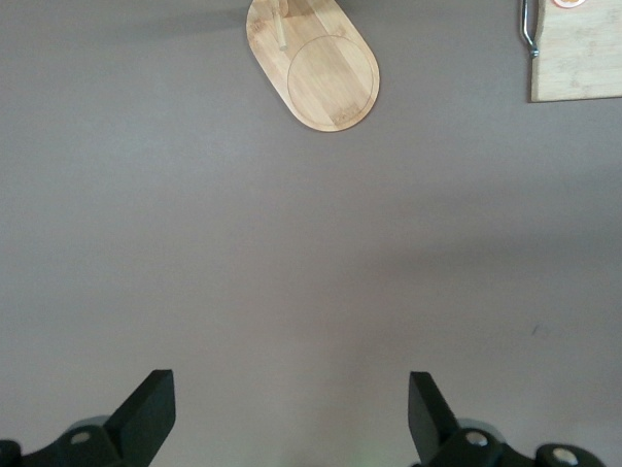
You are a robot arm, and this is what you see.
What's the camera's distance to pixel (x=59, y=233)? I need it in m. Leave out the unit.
0.619
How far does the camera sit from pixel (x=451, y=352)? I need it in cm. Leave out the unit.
63.8
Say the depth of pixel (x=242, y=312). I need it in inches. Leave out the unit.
25.0
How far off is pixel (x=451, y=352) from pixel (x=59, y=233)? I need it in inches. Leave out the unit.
25.5
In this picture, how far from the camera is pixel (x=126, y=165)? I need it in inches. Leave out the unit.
23.5
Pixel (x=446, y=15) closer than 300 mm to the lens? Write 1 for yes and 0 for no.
0
